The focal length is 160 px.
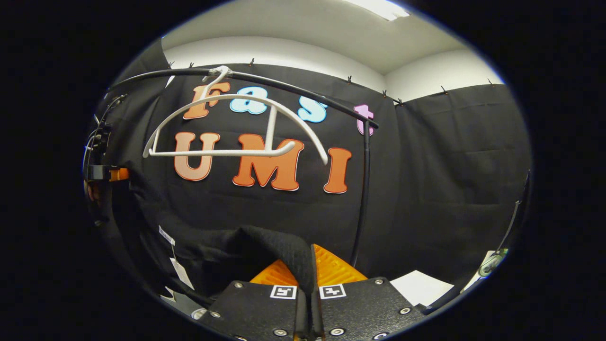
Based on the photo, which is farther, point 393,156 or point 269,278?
point 393,156

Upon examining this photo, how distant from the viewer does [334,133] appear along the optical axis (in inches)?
37.74

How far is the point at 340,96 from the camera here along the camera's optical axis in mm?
982

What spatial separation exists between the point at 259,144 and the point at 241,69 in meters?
0.703

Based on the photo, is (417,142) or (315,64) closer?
(417,142)

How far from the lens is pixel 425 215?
0.789 metres

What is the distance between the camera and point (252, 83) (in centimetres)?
80.5

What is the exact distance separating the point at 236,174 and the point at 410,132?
134.4 cm

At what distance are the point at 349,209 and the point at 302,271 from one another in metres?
0.926

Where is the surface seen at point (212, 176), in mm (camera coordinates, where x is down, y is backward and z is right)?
(15, -743, -514)

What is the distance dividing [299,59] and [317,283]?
2.036 m

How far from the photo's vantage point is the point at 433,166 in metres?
0.794

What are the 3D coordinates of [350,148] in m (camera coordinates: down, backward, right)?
(-0.201, -0.981, 0.316)

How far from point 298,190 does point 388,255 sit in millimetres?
1004

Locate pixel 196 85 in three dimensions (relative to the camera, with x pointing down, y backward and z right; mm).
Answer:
(-746, -712, -793)

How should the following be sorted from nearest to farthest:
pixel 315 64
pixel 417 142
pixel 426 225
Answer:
pixel 426 225, pixel 417 142, pixel 315 64

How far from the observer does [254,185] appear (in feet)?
2.681

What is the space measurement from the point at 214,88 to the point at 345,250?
5.152 feet

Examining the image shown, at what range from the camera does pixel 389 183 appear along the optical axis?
103.3cm

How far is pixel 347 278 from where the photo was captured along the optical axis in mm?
77

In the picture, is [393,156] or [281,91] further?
[393,156]

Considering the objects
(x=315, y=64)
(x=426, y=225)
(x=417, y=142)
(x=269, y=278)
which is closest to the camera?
(x=269, y=278)

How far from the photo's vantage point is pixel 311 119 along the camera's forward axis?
919 mm
